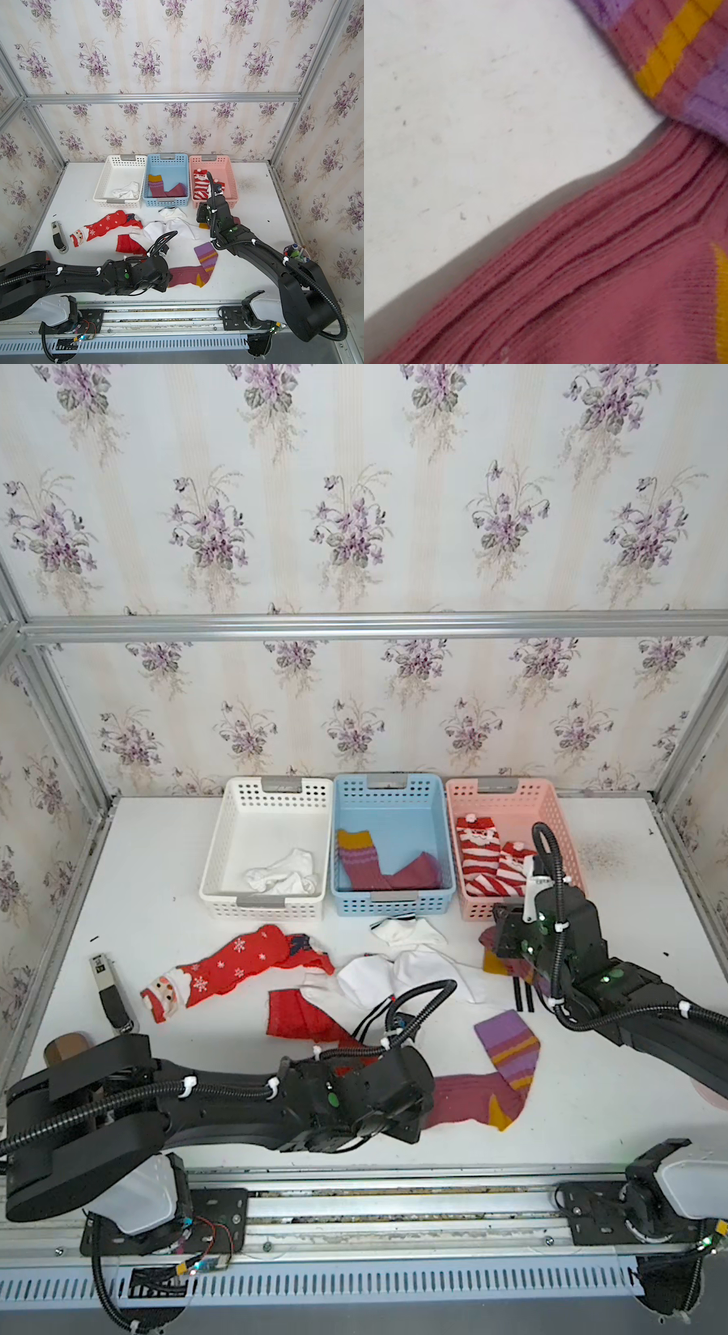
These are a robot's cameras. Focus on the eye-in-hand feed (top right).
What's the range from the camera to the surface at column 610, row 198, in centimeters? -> 14.8 cm
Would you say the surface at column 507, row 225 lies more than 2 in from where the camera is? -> yes
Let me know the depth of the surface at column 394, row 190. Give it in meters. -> 0.110 m
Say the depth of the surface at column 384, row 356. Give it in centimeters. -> 9.8 cm
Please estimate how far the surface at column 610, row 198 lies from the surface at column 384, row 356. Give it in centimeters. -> 8.1 cm
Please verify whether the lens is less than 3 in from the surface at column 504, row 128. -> no
